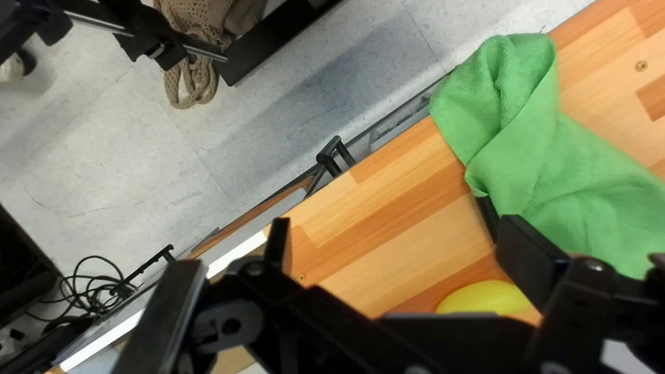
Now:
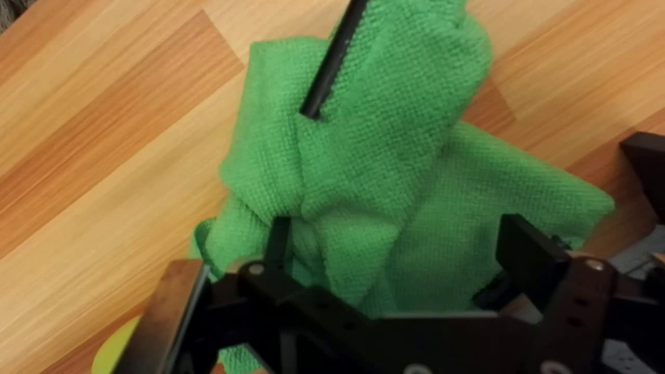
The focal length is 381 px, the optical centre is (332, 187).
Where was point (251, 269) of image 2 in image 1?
on the gripper
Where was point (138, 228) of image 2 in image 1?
[433, 249]
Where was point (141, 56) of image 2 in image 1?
[452, 163]
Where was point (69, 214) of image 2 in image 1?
[395, 240]
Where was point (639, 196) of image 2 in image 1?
out of view
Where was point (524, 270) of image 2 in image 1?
on the gripper
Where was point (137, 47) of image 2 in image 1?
[451, 158]
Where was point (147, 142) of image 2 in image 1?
[447, 205]
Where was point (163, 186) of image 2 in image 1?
[451, 227]
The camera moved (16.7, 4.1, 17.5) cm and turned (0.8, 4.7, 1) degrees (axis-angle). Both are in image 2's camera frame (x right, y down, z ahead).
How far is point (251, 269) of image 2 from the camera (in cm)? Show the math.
In image 1: it moves with the camera, so can't triangulate
Depth ≈ 11.3 cm
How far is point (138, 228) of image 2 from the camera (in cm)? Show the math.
In image 1: (433, 249)
Lens distortion: small
Without the rotation = (433, 249) rotated by (-0.8, -4.7, -1) degrees = (401, 252)
Disparity in x = 401 − 138 = 263 px
Pixels from centre = 401 − 332 = 69 px
Depth = (focal length × move right − pixels from centre × move ahead) / disparity = (381 × 16.7 − 69 × 17.5) / 263 = (6362.7 − 1207.5) / 263 = 5155.2 / 263 = 19.6 cm
